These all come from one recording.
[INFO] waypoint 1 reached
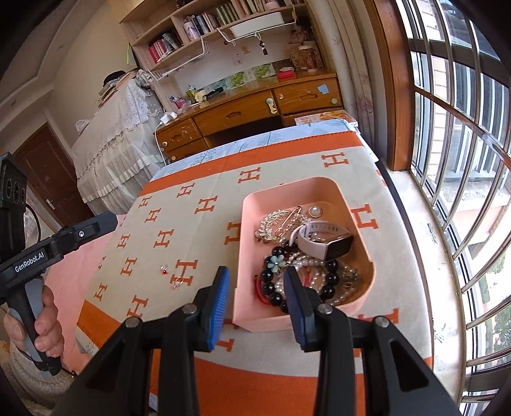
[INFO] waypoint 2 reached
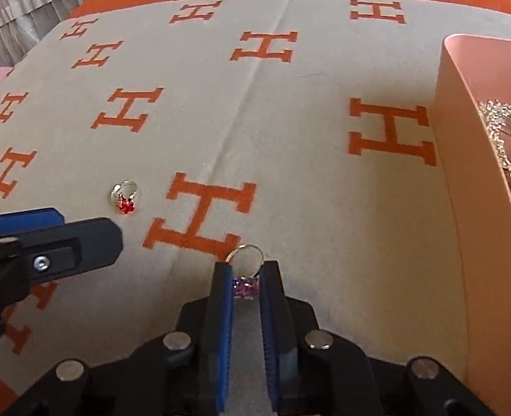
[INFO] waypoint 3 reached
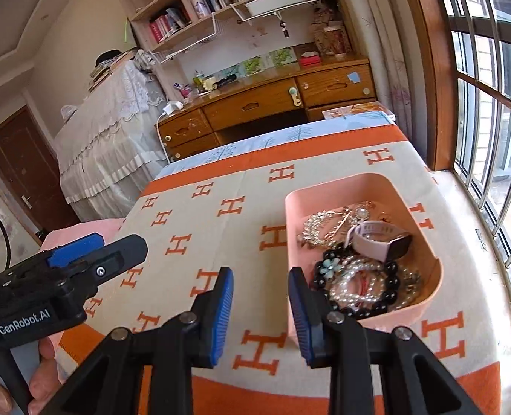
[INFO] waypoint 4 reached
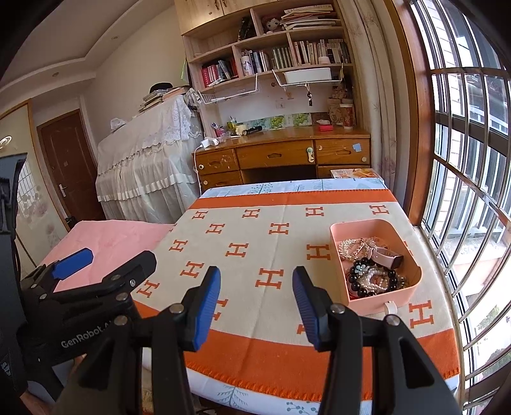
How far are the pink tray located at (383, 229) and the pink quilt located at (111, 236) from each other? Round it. 125 cm
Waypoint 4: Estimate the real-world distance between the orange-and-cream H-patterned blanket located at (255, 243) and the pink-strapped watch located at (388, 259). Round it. Roughly 28 cm.
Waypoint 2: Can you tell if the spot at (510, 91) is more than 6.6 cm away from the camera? yes
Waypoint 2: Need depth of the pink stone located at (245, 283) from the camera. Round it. About 13 cm.
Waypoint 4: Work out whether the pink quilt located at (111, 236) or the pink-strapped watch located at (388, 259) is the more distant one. Probably the pink quilt.
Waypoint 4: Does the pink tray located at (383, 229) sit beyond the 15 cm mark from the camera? yes
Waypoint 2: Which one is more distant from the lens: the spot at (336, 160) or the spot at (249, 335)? Farther: the spot at (336, 160)
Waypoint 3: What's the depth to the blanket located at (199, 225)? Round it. It's 38 cm away.
